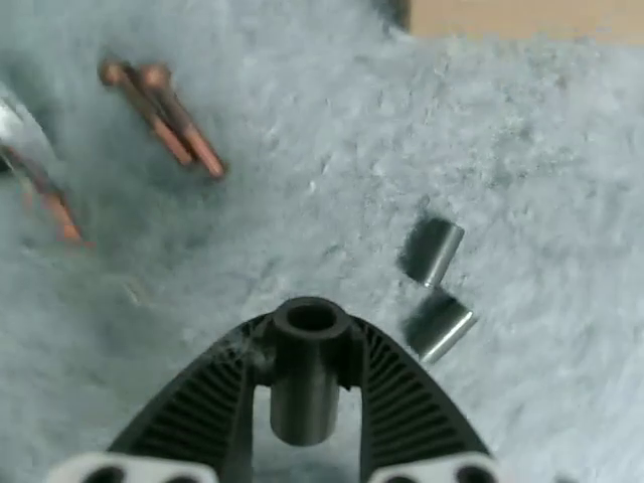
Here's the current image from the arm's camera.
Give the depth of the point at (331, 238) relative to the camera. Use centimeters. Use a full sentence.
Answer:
The z-distance from the camera to the point at (331, 238) is 25.1 centimeters.
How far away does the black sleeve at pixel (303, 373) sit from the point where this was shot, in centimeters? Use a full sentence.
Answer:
The distance from the camera to the black sleeve at pixel (303, 373) is 11.1 centimeters.
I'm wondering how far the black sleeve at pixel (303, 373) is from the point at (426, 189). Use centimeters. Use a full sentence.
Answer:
The black sleeve at pixel (303, 373) lies at a distance from the point at (426, 189) of about 16.1 centimeters.
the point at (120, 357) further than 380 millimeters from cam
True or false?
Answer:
False
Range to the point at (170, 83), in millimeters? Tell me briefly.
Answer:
The depth of the point at (170, 83) is 269 millimeters.
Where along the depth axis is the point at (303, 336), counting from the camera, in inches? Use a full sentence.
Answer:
The z-distance from the camera to the point at (303, 336) is 4.3 inches.
